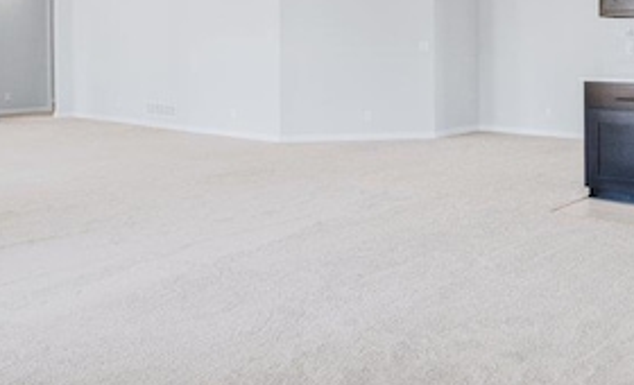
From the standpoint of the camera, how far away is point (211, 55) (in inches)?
397

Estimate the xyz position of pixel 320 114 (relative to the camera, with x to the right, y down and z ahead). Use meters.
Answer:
(0.06, -0.93, 9.23)

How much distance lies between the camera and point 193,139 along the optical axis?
966 centimetres

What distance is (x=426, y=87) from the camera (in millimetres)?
9092

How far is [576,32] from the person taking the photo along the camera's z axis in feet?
28.1

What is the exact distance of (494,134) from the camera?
9330mm

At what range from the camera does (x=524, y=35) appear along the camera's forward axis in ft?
29.9

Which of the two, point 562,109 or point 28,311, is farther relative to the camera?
point 562,109

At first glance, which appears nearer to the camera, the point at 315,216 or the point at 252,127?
the point at 315,216

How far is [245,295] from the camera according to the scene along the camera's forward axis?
3706 millimetres

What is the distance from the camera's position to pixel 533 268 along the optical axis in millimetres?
3897

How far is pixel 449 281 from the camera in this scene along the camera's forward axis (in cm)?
374

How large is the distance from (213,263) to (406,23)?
18.0 feet

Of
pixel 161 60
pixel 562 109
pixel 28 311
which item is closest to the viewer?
pixel 28 311

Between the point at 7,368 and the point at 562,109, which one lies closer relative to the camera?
the point at 7,368

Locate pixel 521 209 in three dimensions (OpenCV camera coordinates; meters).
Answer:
(1.41, 0.12, 5.25)

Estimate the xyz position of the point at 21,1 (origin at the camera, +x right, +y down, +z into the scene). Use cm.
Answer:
(-475, -317, 1339)

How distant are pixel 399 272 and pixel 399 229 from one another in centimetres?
89

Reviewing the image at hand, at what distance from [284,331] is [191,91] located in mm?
7661

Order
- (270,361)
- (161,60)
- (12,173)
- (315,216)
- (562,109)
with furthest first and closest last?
(161,60) → (562,109) → (12,173) → (315,216) → (270,361)

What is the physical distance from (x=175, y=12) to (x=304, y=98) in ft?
8.31

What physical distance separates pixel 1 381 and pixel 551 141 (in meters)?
6.93

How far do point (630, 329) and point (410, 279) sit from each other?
44.0 inches
